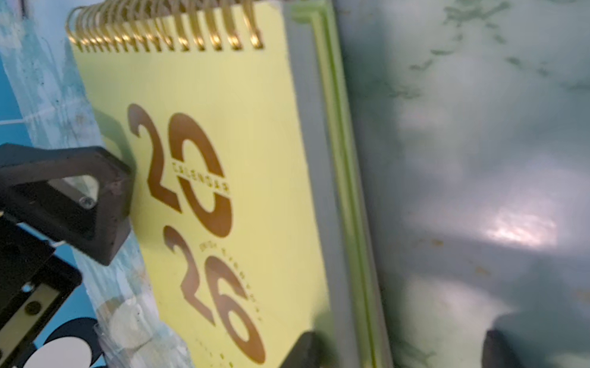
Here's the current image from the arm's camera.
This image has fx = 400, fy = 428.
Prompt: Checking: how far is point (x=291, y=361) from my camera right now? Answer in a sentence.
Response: Seen from the camera, point (x=291, y=361) lies at a depth of 9.5 centimetres.

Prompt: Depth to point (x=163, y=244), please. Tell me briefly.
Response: The range from the camera to point (x=163, y=244) is 18.5 centimetres.

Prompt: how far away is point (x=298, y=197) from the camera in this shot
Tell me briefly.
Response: Point (x=298, y=197) lies at roughly 8.8 centimetres from the camera.

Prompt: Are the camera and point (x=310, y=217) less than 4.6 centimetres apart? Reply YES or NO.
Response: NO

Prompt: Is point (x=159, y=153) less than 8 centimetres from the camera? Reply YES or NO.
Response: NO

